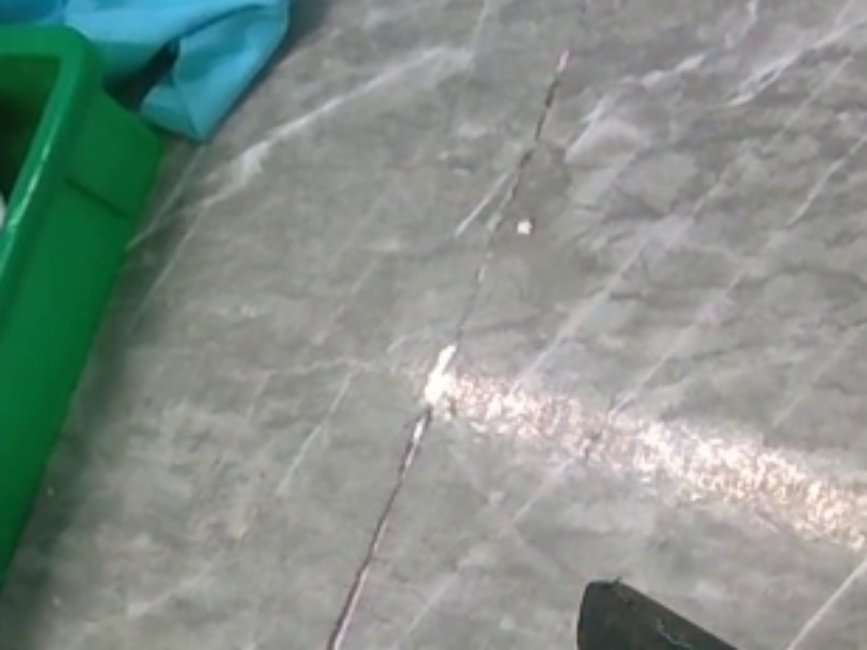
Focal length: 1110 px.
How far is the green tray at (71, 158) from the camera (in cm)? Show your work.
True span ≈ 19.8 cm
Edge pixels: (11, 553), (22, 30)
Apparent span = sqrt((22 - 11)^2 + (553 - 30)^2) = 523 px
Distance = focal length * true span / apparent span = 1110 * 19.8 / 523 = 42.0 cm
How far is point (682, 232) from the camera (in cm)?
31.0
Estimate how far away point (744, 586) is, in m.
0.279
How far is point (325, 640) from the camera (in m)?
0.347
